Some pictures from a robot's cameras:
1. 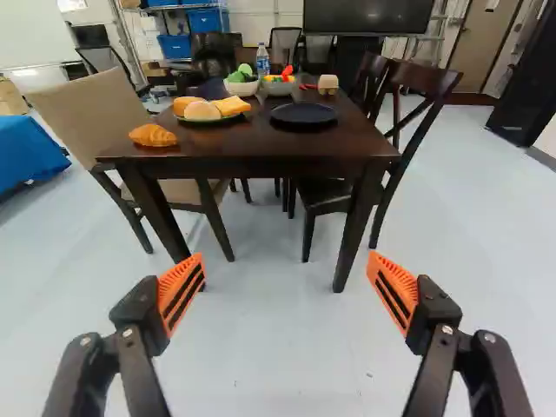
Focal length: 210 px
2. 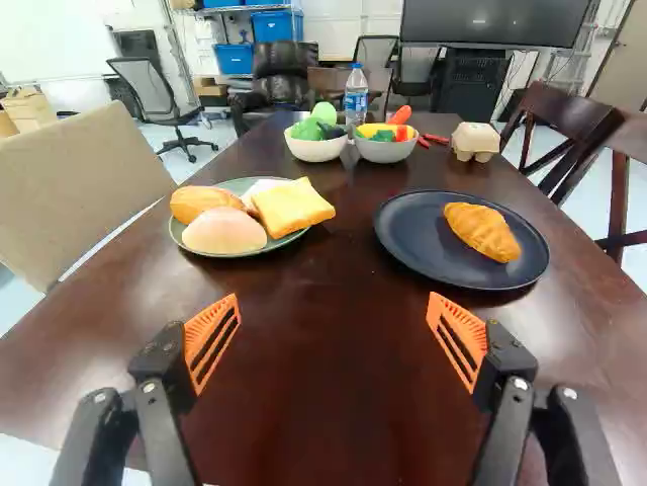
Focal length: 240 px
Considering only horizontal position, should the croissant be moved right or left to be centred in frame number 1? right
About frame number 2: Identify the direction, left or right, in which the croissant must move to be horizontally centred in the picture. left
